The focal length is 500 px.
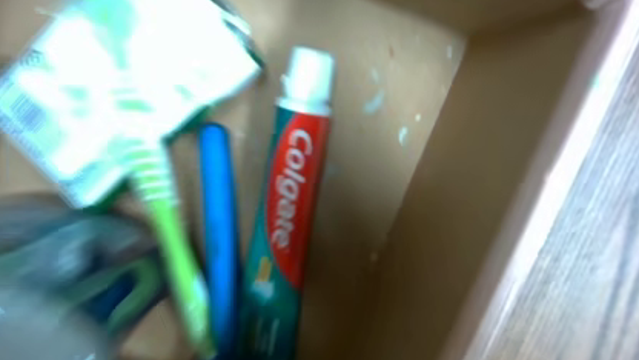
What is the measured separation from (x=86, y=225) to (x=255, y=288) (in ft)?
0.232

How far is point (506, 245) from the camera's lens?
12.3 centimetres

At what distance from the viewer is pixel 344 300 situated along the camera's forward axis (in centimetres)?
22.7

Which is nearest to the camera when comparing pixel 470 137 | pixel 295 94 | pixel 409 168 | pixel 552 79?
pixel 552 79

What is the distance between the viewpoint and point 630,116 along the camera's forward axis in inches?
8.74

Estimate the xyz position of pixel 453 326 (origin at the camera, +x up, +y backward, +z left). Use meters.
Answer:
(-0.039, -0.132, -0.036)

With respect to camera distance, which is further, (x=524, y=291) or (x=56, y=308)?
(x=524, y=291)

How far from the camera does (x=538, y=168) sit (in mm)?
122

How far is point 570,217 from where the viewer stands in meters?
0.229

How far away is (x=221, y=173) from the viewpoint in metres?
0.202

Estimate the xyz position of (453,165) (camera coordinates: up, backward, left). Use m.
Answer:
(0.005, -0.177, -0.047)

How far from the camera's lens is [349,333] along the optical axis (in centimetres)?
22.6

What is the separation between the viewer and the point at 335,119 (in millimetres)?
213

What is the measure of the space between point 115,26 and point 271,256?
0.102 meters

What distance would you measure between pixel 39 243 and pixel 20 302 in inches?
1.65

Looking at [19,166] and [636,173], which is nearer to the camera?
[19,166]

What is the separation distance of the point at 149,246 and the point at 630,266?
0.717 ft

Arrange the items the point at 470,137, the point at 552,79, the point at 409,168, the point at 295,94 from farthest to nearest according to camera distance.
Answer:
the point at 409,168 > the point at 295,94 > the point at 470,137 > the point at 552,79

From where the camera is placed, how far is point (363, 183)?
21.9cm

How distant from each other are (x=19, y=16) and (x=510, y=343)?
0.258 metres

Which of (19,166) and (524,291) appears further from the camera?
(524,291)

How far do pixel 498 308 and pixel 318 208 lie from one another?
108 millimetres

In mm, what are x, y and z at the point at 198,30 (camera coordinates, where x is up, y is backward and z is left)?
(51, -174, 41)
